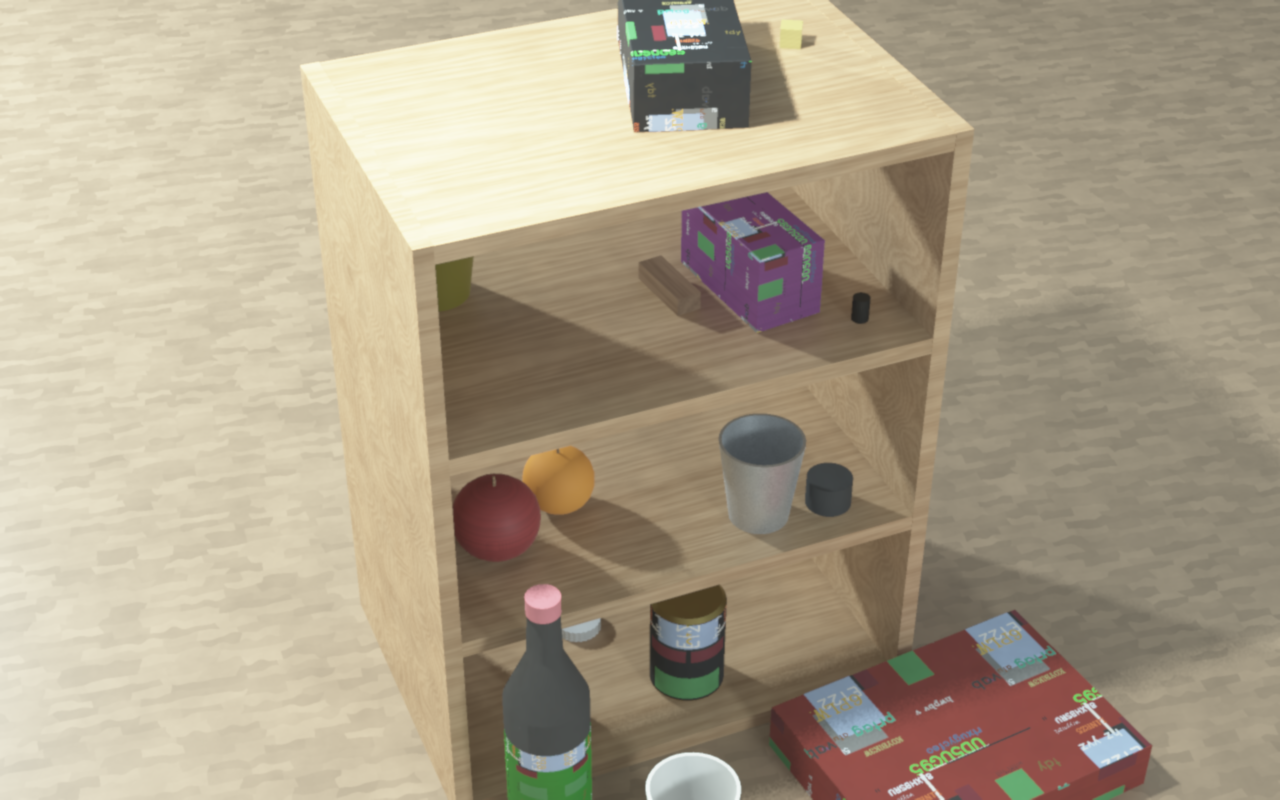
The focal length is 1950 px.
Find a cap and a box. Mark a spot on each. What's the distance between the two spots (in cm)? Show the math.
Cap: at (828, 489), depth ≈ 180.6 cm
Box: at (755, 259), depth ≈ 166.7 cm
Gap in the image plane ≈ 21.7 cm
Depth gap = 180.6 - 166.7 = 13.9 cm
Distance = √(gap in the image plane² + depth gap²) = √(21.7² + 13.9²) = 25.8 cm
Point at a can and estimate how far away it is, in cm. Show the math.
Position in the image: (688, 644)
Edge pixels: (650, 641), (724, 643)
Span in pixels = √((724 - 650)² + (643 - 641)²) = 74 px
Physical span ≈ 7.1 cm
Depth = focal length · physical span / span in pixels = 1950 · 7.1 / 74 = 187.1 cm
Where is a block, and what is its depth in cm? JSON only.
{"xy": [669, 285], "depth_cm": 173.5}
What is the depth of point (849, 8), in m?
3.19
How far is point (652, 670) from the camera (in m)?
1.91
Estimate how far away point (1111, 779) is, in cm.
181.4
